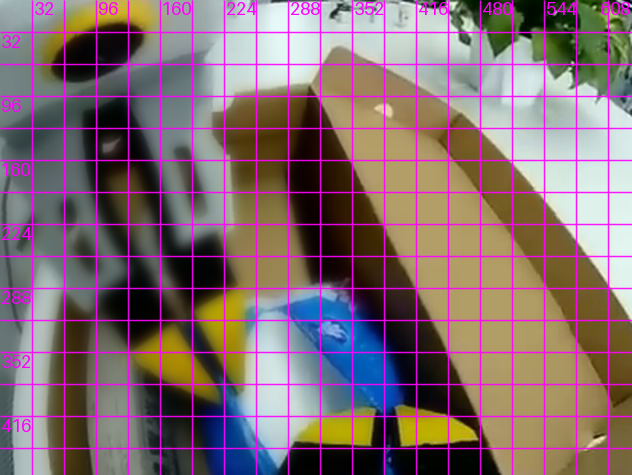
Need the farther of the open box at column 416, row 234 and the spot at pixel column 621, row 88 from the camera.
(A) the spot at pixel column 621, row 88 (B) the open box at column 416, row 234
A
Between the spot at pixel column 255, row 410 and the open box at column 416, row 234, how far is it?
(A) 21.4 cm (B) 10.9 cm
B
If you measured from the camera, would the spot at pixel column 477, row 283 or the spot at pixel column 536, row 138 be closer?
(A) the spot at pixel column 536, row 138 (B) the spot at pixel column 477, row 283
B
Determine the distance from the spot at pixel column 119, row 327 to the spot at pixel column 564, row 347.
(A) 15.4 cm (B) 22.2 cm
B
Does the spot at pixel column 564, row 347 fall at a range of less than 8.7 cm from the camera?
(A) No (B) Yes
A
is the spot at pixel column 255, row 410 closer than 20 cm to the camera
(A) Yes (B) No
A
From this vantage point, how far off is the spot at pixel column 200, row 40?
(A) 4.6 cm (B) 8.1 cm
B
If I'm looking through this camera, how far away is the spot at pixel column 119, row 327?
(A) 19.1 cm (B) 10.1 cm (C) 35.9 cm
B
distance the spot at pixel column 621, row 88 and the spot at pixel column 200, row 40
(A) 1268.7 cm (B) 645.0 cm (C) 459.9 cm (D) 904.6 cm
C
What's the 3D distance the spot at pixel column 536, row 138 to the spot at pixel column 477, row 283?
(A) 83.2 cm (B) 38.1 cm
B
